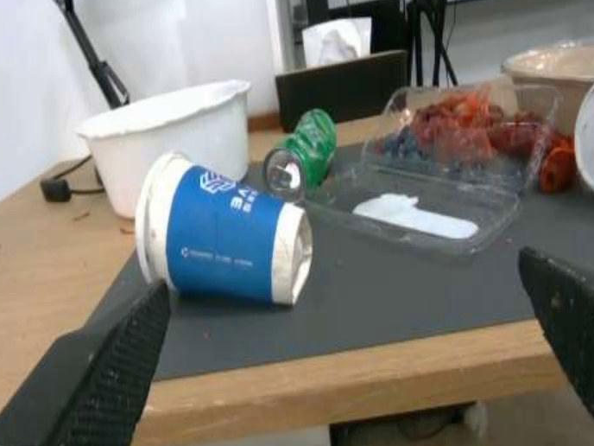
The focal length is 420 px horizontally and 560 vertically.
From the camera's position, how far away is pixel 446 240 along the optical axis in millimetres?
337

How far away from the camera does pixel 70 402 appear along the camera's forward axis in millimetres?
76

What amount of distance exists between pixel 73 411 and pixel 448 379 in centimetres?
21.5

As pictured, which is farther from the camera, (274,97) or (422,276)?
(274,97)

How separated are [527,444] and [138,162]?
112.7 cm

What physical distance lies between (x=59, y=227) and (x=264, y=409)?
43.8cm

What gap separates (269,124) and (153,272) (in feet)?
1.732

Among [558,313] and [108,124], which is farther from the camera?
[108,124]

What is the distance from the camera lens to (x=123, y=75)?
0.842 metres

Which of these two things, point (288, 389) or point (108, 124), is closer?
point (288, 389)

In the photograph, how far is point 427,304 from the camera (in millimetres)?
290

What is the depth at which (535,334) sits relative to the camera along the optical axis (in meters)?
0.247

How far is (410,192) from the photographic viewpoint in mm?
440

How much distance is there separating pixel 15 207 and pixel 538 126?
0.740 meters

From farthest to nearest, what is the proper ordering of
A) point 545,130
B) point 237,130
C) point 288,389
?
point 237,130 > point 545,130 > point 288,389

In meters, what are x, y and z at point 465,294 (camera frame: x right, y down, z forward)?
(0.118, 0.038, 0.291)

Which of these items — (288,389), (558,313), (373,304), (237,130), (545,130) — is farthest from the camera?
(237,130)

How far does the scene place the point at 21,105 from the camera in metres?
0.859

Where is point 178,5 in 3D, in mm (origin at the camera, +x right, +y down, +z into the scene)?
(-224, -307, 807)

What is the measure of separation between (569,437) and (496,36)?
2149mm

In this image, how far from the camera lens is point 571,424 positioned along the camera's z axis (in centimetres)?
112.5

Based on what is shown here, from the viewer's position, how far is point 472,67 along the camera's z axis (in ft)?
9.015

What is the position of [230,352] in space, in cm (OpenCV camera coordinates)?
(-4.6, 6.7, 28.9)
